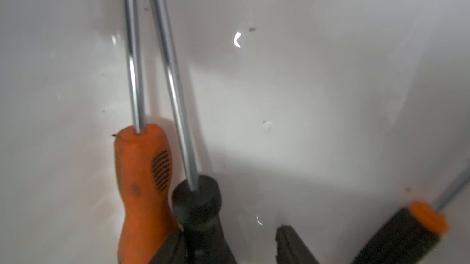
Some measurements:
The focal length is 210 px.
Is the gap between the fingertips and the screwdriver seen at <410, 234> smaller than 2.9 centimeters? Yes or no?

No.

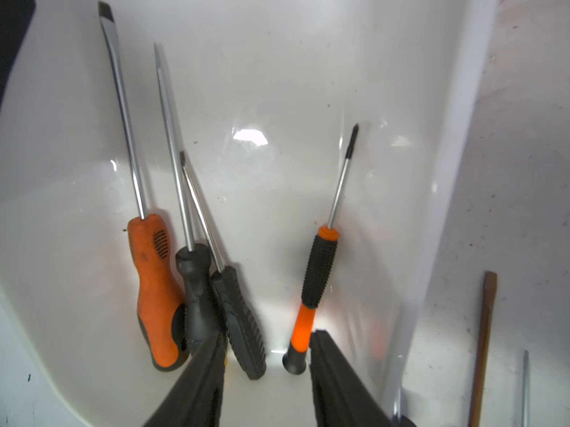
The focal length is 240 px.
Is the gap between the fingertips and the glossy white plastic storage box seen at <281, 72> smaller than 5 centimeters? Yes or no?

No.

